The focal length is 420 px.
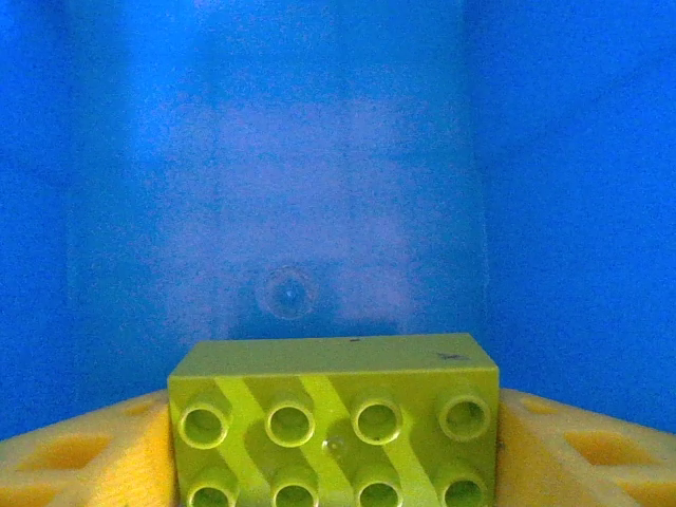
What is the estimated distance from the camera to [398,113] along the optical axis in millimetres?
132

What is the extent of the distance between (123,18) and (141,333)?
0.098m

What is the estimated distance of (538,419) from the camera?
0.073 metres

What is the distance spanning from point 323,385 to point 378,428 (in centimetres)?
1.4

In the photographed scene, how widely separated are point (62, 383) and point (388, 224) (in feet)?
0.344

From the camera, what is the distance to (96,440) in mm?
69

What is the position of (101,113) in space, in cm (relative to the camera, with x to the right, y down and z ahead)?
(-7.1, -4.4, 12.7)

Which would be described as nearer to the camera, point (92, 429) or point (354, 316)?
point (92, 429)

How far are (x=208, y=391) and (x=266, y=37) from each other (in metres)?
0.107

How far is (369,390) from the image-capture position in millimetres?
81

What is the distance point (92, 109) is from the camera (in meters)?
0.127

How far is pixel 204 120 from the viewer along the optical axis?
0.128 m

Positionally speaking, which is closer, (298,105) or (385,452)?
(385,452)

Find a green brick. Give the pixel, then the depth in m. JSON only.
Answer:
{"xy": [333, 417], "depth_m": 0.082}

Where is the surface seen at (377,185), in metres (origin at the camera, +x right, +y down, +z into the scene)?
(0.014, -0.022, 0.130)

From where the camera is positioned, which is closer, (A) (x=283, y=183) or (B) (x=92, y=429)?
(B) (x=92, y=429)

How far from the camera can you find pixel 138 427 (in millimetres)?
72

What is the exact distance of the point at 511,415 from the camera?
0.079 m
